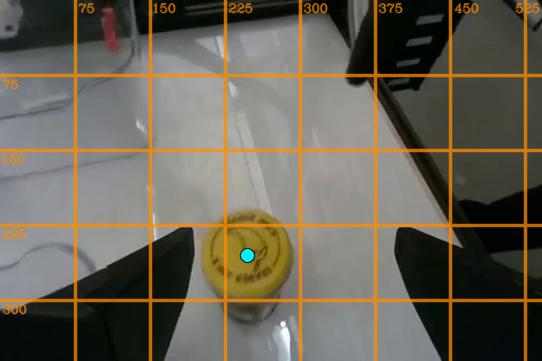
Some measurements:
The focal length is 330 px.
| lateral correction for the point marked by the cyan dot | Left. |
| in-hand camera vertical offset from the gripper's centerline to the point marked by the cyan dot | 1.4 inches down. |
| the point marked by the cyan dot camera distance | 6.6 inches. |
